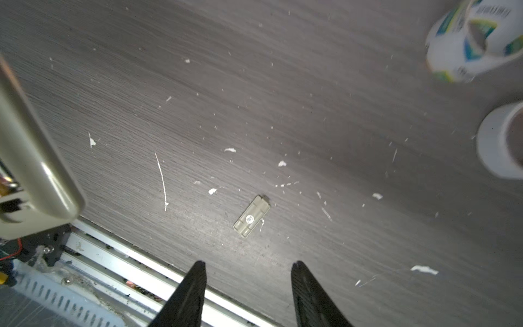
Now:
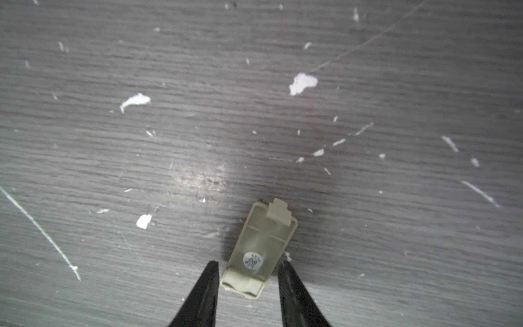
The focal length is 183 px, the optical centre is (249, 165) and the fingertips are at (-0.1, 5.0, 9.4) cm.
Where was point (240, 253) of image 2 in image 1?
[246, 214]
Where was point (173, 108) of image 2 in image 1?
[241, 156]
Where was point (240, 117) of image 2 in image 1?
[261, 166]
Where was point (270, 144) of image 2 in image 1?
[268, 178]
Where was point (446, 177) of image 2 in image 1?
[317, 205]
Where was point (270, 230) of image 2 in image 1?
[259, 207]
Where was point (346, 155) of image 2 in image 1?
[290, 189]
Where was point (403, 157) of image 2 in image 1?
[305, 194]
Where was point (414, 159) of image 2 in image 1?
[308, 196]
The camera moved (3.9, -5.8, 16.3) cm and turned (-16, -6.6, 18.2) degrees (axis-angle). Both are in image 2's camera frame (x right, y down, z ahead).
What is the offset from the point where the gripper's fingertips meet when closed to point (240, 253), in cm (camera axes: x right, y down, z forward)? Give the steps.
Same point in image 1: (246, 214)
Lens distortion: small
With the camera's turn undone = (246, 214) rotated by (16, 6.6, -18.2) degrees = (274, 158)
Shift in y = 158 − 253 = -95 px
Pixels from centre = 158 − 165 = -7 px
Depth = (focal length × move down − pixels from centre × move ahead) ÷ shift = (183 × (-5.8) − (-7) × 16.3) ÷ (-95) = (-1061.4 − (-114.1)) ÷ (-95) = -947.3 ÷ (-95) = 10.0 cm
Right of the camera ≈ -0.5 cm
Down from the camera ≈ 4.5 cm
From the fingertips = (right, down, depth) − fingertips = (-0.5, 4.5, 10.0) − (-0.1, 5.0, 9.4) = (-0.4, -0.5, 0.6) cm
Between the fingers? maybe
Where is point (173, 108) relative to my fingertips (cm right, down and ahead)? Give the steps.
Same point in image 1: (241, 156)
Lens distortion: small
With the camera's turn undone = (241, 156) rotated by (16, 6.6, -18.2) degrees = (251, 103)
Shift in x = 251 − 173 = 78 px
Pixels from centre = 251 − 249 = 2 px
Depth = (focal length × move right − pixels from centre × move ahead) ÷ shift = (183 × 3.9 − 2 × 16.3) ÷ 78 = (713.7 − 32.6) ÷ 78 = 681.1 ÷ 78 = 8.7 cm
Right of the camera = (x − centre x) × depth ÷ focal length = (173 − 249) × 8.7 ÷ 183 = -3.6 cm
Down from the camera = (y − centre y) × depth ÷ focal length = (108 − 165) × 8.7 ÷ 183 = -2.7 cm
From the fingertips = (right, down, depth) − fingertips = (-3.6, -2.7, 8.7) − (-0.1, 5.0, 9.4) = (-3.5, -7.7, -0.7) cm
Between the fingers? no
